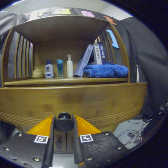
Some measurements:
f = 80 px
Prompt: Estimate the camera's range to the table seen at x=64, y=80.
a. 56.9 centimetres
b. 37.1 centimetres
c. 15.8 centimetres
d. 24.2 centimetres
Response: d. 24.2 centimetres

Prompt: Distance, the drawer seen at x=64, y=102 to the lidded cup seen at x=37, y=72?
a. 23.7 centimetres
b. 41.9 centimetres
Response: b. 41.9 centimetres

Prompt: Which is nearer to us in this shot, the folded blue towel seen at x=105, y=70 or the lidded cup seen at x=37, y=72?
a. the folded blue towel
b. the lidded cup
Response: a. the folded blue towel

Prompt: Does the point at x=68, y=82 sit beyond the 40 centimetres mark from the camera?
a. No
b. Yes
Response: a. No

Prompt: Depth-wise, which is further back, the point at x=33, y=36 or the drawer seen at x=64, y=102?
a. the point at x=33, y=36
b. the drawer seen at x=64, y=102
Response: a. the point at x=33, y=36

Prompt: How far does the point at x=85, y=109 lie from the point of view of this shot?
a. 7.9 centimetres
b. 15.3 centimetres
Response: b. 15.3 centimetres

